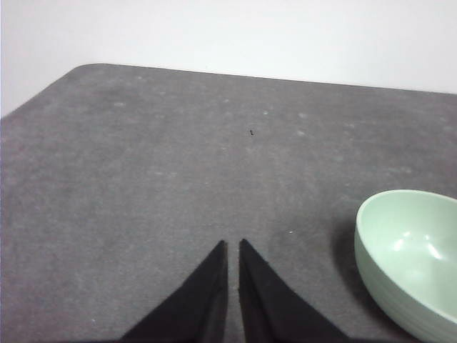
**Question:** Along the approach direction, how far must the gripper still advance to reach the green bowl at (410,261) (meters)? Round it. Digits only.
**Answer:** 0.13

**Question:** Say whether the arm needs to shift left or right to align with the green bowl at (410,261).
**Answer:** right

